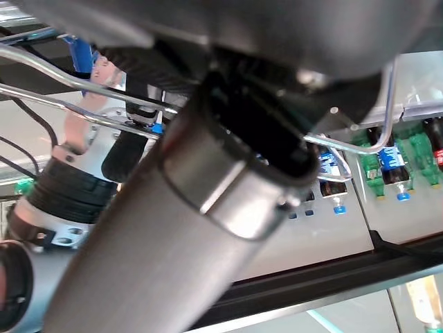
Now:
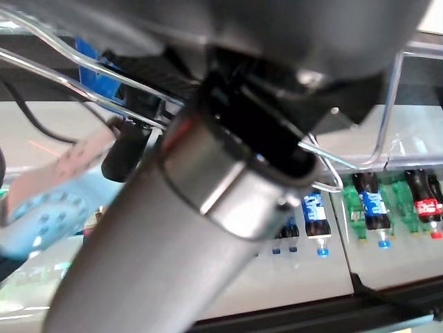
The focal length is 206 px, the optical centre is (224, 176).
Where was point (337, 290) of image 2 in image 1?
[357, 247]
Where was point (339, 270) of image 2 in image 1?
[358, 229]
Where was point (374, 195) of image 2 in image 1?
[391, 148]
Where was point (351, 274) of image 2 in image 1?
[370, 231]
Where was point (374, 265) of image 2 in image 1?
[393, 220]
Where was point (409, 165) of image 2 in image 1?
[426, 113]
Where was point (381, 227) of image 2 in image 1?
[399, 180]
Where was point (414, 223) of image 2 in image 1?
[434, 175]
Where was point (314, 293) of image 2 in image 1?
[334, 252]
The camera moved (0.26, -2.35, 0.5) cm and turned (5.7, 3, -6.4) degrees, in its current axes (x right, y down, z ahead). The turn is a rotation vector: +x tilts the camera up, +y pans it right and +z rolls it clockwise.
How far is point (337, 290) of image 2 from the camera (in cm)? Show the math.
Same point in image 1: (357, 247)
Lens distortion: small
Corrected for the turn = (357, 247) rotated by (-5.7, -3, 6.4) degrees = (338, 282)
Disparity in y = 282 − 290 = -8 px, too small to triangulate
Depth ≈ 72.2 cm
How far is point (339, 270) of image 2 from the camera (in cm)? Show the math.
Same point in image 1: (358, 229)
Lens distortion: small
Corrected for the turn = (358, 229) rotated by (-5.7, -3, 6.4) degrees = (340, 264)
Disparity in y = 264 − 270 = -6 px, too small to triangulate
Depth ≈ 74.8 cm
